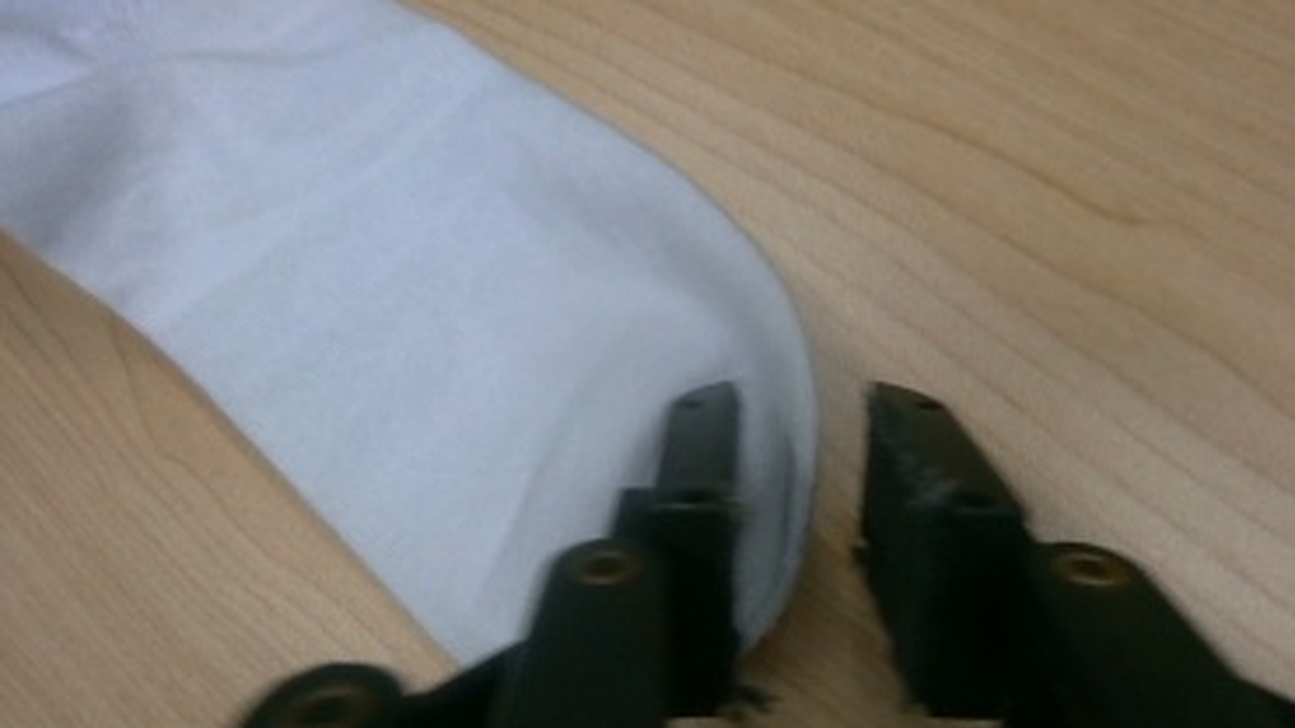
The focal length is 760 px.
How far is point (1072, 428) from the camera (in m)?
0.128
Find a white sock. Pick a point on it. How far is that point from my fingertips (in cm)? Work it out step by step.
Where the fingertips would meet: pixel (786, 460), depth ≈ 11.2 cm
White sock: pixel (435, 281), depth ≈ 13.4 cm
Ahead = object depth - fingertip depth = 13.4 - 11.2 = 2.2 cm
Right of the fingertips ≈ -6.0 cm
Down from the fingertips ≈ -3.0 cm
Distance = √(ahead² + right² + down²) = √(2.2² + (-6.0)² + (-3.0)²) = 7.1 cm
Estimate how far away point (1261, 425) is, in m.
0.126
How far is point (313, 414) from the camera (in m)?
0.125
